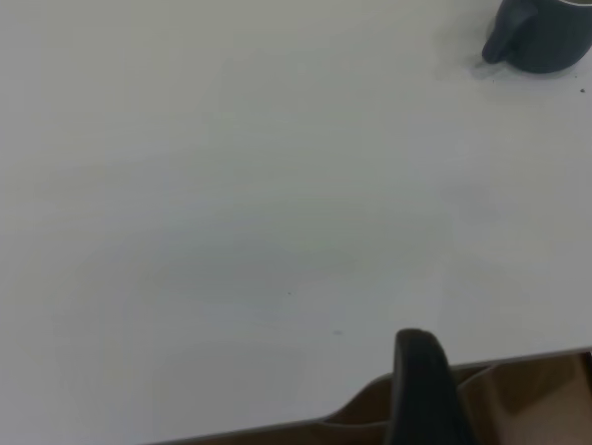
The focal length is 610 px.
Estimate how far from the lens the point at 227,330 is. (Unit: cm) approximately 48.7 centimeters
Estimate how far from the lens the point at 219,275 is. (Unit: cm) approximately 50.7 centimeters
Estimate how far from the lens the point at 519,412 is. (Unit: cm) approximately 128.9 centimeters
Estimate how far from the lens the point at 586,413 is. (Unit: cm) approximately 129.8 centimeters
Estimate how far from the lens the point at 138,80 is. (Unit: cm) approximately 58.7 centimeters
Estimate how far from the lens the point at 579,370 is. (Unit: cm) approximately 133.6 centimeters
